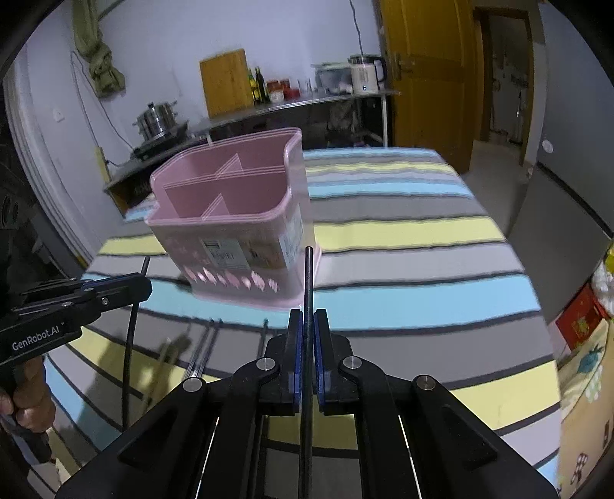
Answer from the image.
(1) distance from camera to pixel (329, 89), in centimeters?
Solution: Approx. 122.3 centimeters.
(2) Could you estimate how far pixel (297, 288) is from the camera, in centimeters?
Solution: Approx. 21.3 centimeters.
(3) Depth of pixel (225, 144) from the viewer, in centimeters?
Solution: Approx. 21.2 centimeters.
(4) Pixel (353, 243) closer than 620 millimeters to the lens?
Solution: Yes.
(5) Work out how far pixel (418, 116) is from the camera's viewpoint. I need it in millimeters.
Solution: Approx. 1247 millimeters.
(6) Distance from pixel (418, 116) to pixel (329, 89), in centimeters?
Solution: Approx. 62.0 centimeters.
